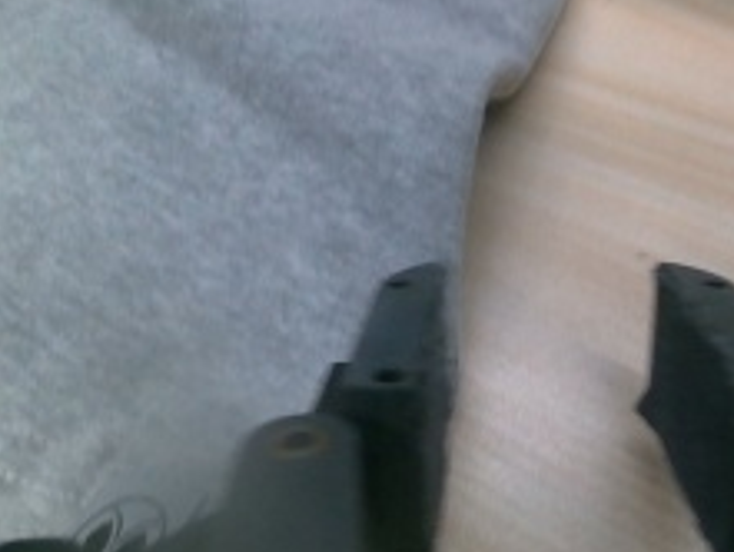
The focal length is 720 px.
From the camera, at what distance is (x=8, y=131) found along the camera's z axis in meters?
0.157

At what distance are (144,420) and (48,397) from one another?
27mm

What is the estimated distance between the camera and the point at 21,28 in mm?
175

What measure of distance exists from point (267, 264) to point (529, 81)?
0.072 meters

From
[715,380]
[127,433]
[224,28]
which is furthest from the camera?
[224,28]

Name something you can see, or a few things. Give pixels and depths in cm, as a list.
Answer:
- cloth (117, 131): 14.5 cm

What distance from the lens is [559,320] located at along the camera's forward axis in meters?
0.124

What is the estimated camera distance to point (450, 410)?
0.114m

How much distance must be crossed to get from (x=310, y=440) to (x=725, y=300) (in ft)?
0.165

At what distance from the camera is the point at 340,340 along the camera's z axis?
0.107m

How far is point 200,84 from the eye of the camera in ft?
0.514

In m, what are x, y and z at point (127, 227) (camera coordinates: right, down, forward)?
(-0.038, -0.008, 0.127)

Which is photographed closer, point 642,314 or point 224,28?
point 642,314

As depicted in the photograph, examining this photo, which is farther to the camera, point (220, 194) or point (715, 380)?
point (220, 194)

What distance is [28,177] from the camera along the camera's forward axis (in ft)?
0.470

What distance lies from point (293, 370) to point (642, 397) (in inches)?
2.18

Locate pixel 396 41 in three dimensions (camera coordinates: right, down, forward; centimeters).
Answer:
(0.7, -4.8, 15.0)

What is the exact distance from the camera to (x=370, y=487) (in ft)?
0.247
